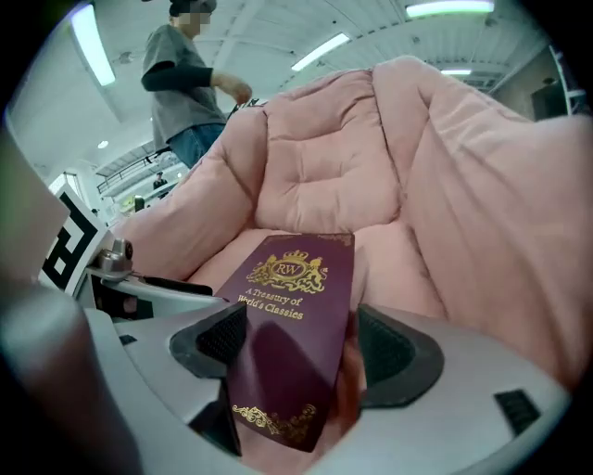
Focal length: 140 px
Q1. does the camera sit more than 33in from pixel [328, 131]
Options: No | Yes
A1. No

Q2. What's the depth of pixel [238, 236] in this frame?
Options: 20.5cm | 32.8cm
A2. 32.8cm

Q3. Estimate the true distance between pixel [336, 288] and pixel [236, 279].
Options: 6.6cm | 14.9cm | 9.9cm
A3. 9.9cm

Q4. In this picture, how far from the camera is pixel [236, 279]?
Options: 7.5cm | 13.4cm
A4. 13.4cm

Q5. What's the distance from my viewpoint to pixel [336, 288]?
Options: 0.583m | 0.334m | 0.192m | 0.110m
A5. 0.110m

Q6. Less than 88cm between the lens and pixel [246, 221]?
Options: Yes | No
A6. Yes

